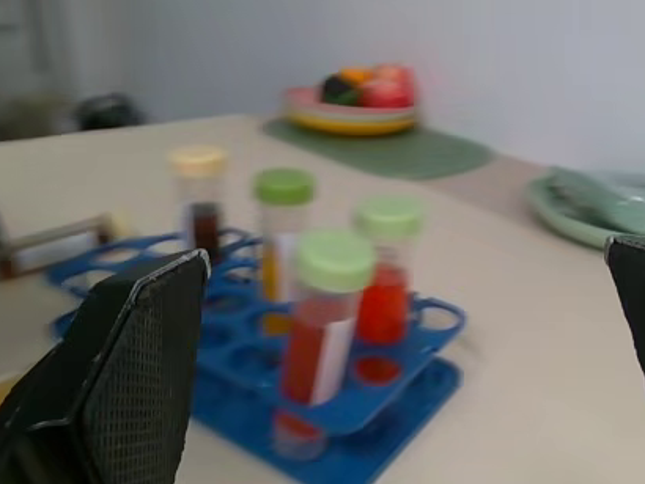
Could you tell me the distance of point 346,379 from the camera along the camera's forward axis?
12.46 inches

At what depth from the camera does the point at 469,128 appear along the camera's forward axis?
2.992 feet

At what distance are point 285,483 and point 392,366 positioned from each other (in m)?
0.079

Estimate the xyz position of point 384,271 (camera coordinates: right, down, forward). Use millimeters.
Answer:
(34, 16, 340)

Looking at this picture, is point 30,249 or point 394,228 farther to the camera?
point 30,249

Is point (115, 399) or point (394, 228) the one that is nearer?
point (115, 399)

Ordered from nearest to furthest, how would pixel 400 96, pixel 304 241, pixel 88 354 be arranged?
pixel 88 354 < pixel 304 241 < pixel 400 96

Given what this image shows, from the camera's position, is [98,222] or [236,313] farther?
[98,222]

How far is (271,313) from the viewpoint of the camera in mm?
372

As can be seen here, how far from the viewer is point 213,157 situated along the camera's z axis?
1.296 ft

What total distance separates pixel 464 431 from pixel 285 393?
11.0 centimetres

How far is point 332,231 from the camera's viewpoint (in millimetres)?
283

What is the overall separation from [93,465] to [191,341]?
32 mm

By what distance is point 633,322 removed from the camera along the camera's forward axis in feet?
0.310

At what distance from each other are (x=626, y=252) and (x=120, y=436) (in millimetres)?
79

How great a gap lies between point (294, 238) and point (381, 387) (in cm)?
10.7

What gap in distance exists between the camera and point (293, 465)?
31.5 cm

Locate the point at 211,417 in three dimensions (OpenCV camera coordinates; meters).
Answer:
(-0.060, 0.096, 0.344)

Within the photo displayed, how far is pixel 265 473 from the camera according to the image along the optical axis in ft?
1.024

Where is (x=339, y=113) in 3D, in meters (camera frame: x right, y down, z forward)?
(0.024, -0.179, 0.876)

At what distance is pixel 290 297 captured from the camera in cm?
38.1

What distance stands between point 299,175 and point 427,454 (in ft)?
0.563

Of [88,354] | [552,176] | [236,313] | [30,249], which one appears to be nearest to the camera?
[88,354]
